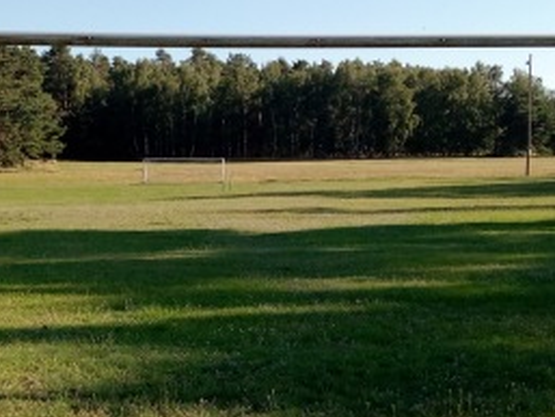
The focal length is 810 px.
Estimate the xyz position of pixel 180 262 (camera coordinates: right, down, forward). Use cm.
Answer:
(-175, 98, 1440)

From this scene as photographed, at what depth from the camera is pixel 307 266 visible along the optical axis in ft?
44.9

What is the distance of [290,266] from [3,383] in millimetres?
7507

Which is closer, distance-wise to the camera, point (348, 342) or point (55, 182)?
point (348, 342)

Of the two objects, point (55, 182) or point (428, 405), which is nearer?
point (428, 405)

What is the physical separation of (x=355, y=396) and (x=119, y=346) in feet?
8.77

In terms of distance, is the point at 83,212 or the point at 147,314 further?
the point at 83,212

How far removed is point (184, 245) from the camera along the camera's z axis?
56.9 feet

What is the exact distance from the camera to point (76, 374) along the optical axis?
687 centimetres

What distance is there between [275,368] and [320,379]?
19.9 inches

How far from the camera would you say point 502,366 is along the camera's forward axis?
7163mm

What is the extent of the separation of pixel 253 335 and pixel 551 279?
18.3 feet

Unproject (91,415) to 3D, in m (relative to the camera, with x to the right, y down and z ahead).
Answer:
(-1.36, 1.52, 5.82)

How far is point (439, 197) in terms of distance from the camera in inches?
1398

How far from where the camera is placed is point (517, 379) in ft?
22.3

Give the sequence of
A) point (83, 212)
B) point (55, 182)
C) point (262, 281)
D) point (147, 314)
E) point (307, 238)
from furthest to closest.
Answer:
point (55, 182) > point (83, 212) > point (307, 238) > point (262, 281) > point (147, 314)

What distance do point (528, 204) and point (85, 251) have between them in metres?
19.3

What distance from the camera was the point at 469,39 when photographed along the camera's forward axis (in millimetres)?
7305

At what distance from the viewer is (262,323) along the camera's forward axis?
9.06 m

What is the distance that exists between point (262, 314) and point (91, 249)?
25.6 feet

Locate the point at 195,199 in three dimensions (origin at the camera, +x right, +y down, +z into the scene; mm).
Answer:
(-3691, -364, 36088)

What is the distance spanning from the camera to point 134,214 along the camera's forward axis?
1051 inches

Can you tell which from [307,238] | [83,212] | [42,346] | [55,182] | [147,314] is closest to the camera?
[42,346]
